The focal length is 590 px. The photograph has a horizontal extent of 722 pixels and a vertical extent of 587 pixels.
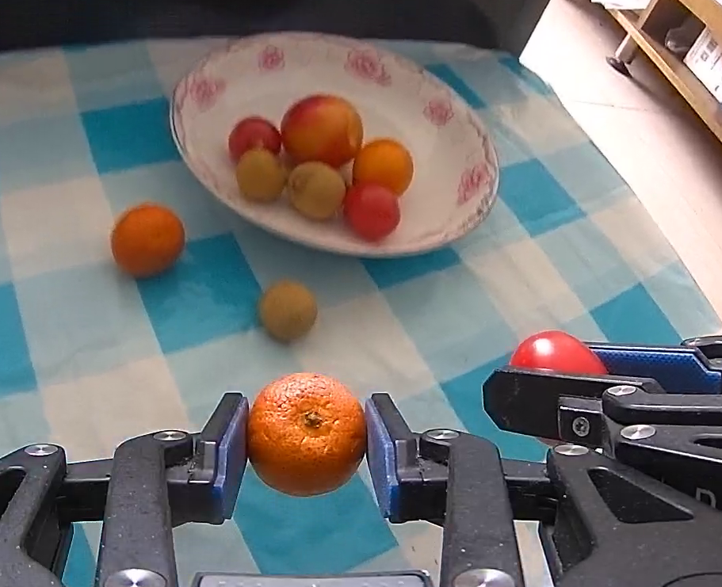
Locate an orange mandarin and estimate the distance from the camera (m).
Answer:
(307, 433), 0.137 m

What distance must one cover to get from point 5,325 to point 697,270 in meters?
0.98

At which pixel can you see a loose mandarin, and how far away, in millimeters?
[147,239], 243 millimeters

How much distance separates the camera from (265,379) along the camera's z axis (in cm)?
25.0

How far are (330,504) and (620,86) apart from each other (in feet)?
4.20

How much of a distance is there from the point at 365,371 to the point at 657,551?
8.10 inches

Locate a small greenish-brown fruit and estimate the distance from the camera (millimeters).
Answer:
(288, 310), 251 millimeters

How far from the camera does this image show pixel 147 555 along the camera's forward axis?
0.221 feet

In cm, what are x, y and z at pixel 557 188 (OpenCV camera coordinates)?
(13.3, -6.9, 38.0)

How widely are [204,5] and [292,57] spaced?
72 mm

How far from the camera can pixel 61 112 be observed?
0.996 ft

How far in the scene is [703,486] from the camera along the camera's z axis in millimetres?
86

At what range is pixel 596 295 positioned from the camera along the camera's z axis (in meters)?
0.33

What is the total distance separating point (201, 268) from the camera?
27.3 centimetres

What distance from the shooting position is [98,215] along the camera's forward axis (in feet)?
0.89

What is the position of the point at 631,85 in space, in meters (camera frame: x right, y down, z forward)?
(0.645, -0.479, 1.229)

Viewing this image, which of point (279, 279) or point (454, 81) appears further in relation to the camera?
point (454, 81)

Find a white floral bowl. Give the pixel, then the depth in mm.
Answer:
(236,91), 333 mm

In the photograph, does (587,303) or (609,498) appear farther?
(587,303)

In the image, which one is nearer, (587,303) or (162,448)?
(162,448)

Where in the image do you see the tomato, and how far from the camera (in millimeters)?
(553,352), 168 millimeters

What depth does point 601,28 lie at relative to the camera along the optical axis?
139.4 cm
